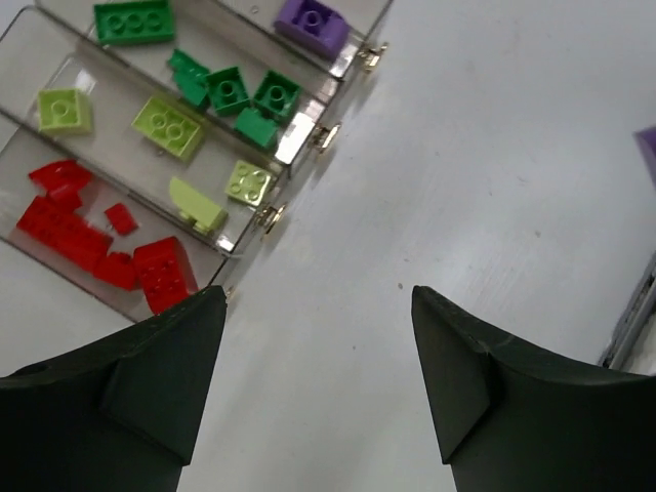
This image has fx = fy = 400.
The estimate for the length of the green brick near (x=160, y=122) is 0.05 meters.
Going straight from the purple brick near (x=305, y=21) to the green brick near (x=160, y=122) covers 0.15 meters.
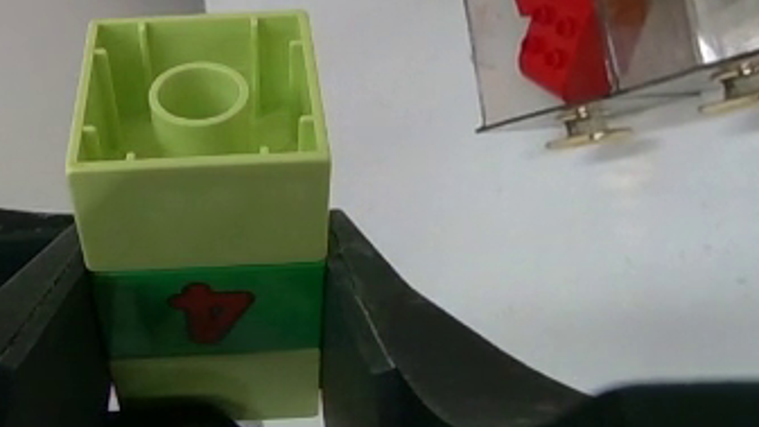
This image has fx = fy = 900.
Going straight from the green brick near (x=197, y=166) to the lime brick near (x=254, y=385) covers 0.04 meters.
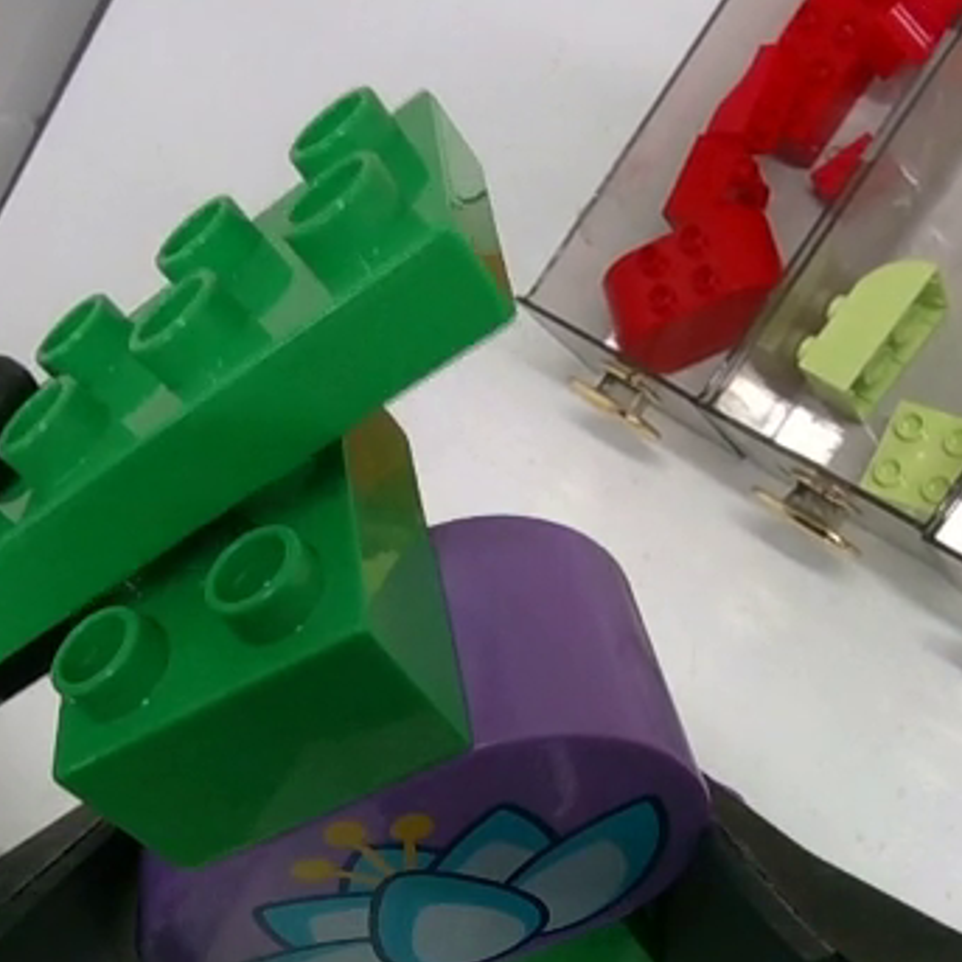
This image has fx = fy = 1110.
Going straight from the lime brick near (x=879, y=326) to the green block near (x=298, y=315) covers 0.31 meters.
